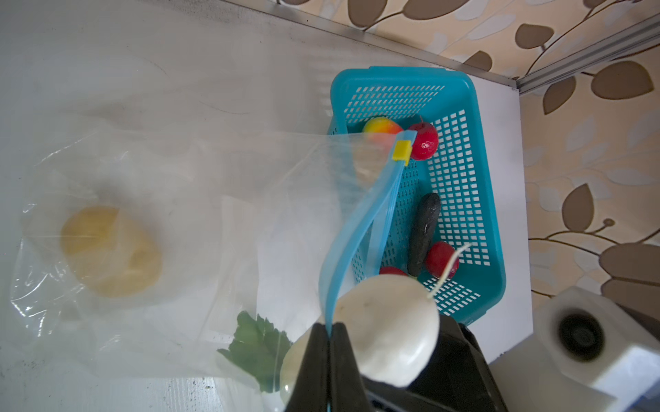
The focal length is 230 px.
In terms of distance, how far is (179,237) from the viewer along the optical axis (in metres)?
0.287

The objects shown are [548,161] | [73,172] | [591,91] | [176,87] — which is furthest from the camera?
[548,161]

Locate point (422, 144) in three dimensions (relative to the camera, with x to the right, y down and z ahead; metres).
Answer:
(0.160, -0.097, 0.391)

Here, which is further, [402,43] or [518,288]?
[518,288]

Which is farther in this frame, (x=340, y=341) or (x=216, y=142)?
(x=216, y=142)

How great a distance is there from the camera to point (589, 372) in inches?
4.02

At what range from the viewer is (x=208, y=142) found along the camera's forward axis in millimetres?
304

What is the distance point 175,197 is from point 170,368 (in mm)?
195

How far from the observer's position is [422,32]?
44.5 cm

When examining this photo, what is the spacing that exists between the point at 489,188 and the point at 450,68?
0.988 feet

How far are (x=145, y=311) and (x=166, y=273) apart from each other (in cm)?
4.5

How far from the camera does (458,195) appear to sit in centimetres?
41.3

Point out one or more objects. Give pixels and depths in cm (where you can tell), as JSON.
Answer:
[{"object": "blue zipper", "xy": [356, 228]}, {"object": "green leaf", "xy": [260, 342]}, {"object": "dark eggplant", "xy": [423, 232], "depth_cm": 41.0}, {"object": "turquoise basket", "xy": [482, 179], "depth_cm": 37.7}, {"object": "red-yellow fruit", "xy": [380, 126], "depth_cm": 36.5}, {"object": "tan potato", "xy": [111, 250], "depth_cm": 25.9}]

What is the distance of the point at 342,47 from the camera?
0.394 meters

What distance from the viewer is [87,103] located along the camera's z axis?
256 mm

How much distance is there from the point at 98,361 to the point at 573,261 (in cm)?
92.8

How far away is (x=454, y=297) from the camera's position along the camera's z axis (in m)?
0.383

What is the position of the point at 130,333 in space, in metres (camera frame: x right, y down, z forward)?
(-0.229, 0.138, 0.264)
